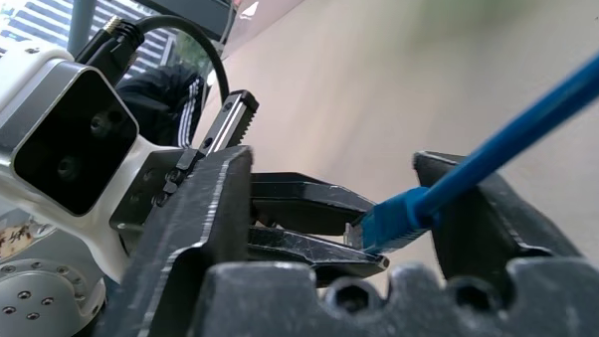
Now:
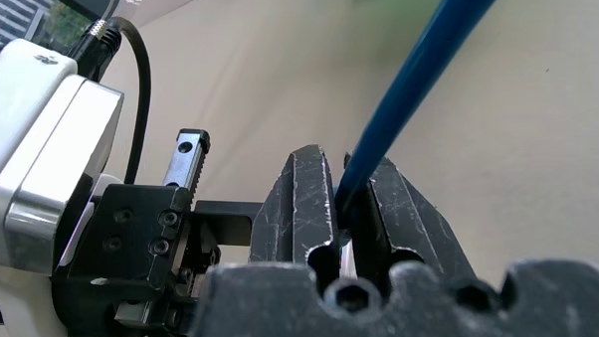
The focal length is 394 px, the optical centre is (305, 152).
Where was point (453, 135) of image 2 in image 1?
[521, 90]
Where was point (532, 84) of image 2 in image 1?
[593, 33]
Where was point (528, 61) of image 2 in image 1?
[590, 12]
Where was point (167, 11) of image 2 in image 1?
[274, 20]
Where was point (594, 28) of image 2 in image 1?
out of view
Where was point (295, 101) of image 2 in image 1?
[384, 81]
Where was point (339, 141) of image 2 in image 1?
[422, 109]
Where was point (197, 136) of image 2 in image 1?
moved
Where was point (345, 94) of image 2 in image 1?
[426, 68]
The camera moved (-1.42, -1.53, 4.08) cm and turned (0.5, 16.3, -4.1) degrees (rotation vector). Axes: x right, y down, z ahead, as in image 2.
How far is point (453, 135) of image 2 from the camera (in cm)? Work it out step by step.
In image 1: (521, 90)
Lens distortion: small
With the camera's turn undone = (521, 90) rotated by (-0.5, -16.3, 4.1) degrees = (395, 110)
Parallax in x = 395 - 453 = -58 px
Pixels from centre = 395 - 305 = 90 px
Depth = (focal length × move right - pixels from centre × move ahead) / parallax = (394 × (-1.42) - 90 × 4.08) / (-58) = (-559.48 - 367.2) / (-58) = -926.68 / (-58) = 16.0 cm
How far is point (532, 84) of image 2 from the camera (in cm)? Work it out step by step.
In image 1: (593, 33)
Lens distortion: small
With the camera's turn undone = (593, 33) rotated by (-0.5, -16.3, 4.1) degrees = (453, 68)
Parallax in x = 453 - 532 = -79 px
Pixels from centre = 453 - 305 = 148 px
Depth = (focal length × move right - pixels from centre × move ahead) / parallax = (394 × (-1.42) - 148 × 4.08) / (-79) = (-559.48 - 603.84) / (-79) = -1163.32 / (-79) = 14.7 cm
